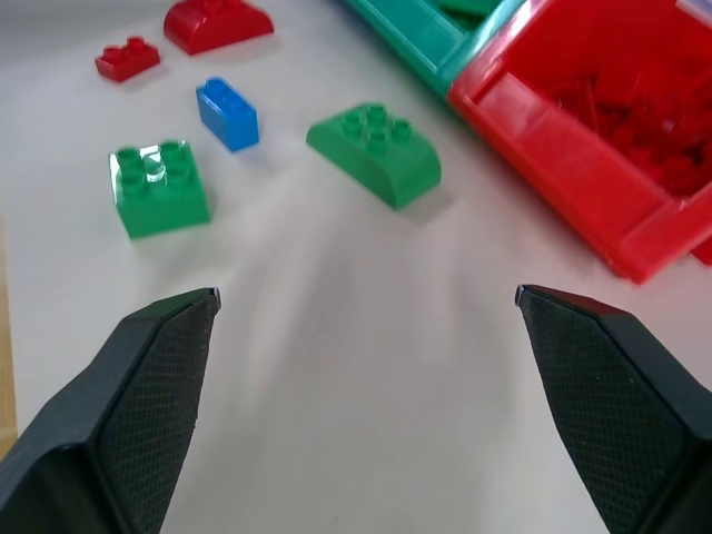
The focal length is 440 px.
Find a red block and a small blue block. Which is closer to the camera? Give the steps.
Red block: at (119, 63), depth ≈ 24.6 cm
Small blue block: at (228, 114), depth ≈ 21.4 cm
Comparison: 21.4 < 24.6
Answer: small blue block
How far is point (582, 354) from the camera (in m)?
0.08
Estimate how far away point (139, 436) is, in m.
0.06
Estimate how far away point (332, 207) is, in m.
0.21
